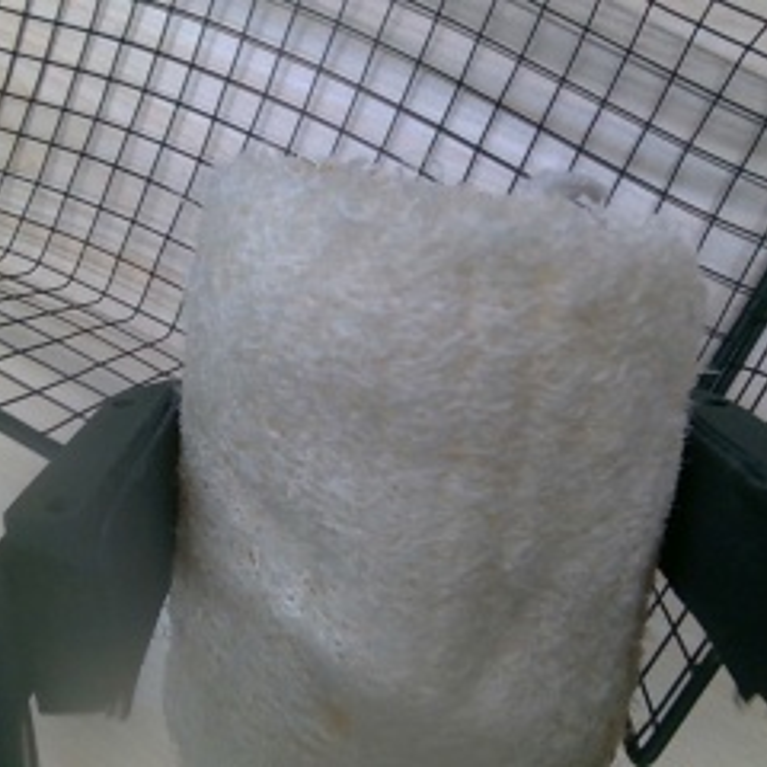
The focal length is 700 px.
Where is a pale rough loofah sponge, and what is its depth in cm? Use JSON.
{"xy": [445, 333], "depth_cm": 6.3}
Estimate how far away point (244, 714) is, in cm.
7.9
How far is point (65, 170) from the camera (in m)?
0.23
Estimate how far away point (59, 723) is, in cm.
25.7
